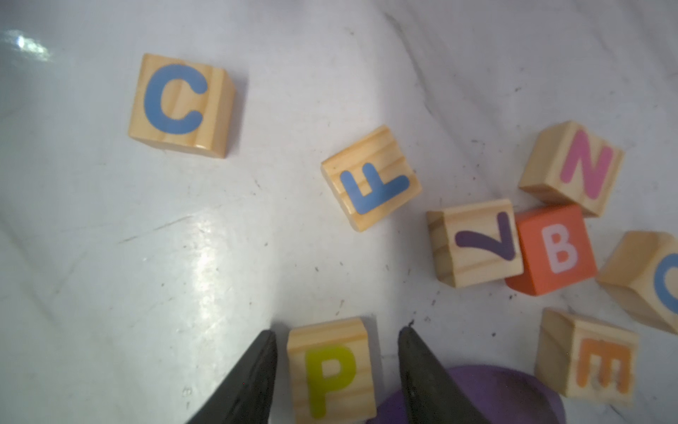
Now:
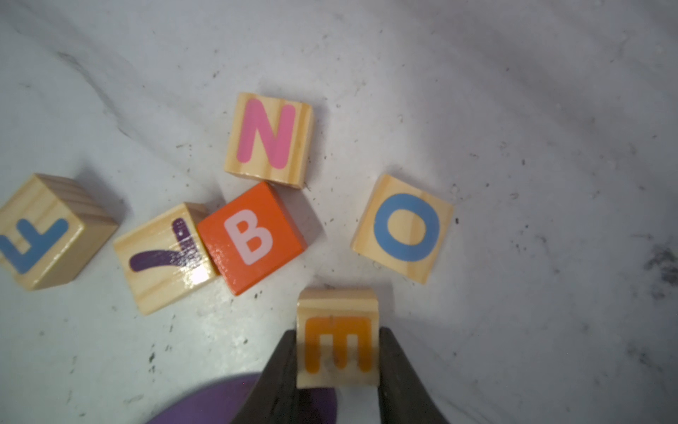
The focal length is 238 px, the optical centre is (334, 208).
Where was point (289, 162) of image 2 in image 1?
[600, 196]
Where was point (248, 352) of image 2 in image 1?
[494, 344]
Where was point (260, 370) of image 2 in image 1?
[501, 364]
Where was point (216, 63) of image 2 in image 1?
[519, 79]
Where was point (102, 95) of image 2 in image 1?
[417, 69]
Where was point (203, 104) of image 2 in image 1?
[502, 111]
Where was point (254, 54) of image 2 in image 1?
[552, 84]
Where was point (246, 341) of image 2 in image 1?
[493, 335]
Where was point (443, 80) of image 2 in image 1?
out of view
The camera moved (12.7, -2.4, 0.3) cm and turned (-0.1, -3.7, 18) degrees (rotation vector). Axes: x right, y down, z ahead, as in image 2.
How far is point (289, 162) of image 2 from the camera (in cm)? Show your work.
Match in image 1: (600, 196)
Lens distortion: small
Without the rotation = (600, 196) rotated by (0.1, 3.7, -18) degrees = (619, 104)
Shift in x = 619 - 289 = 330 px
Pixels from centre = 619 - 334 = 285 px
Depth = (focal length * move right - pixels from centre * move ahead) / shift = (238 * 12.7 - 285 * 0.3) / 330 = (3022.6 - 85.5) / 330 = 2937.1 / 330 = 8.9 cm
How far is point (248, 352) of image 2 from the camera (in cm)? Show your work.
Match in image 1: (494, 344)
Lens distortion: small, but non-square pixels can throw off triangulation
Depth ≈ 9.7 cm
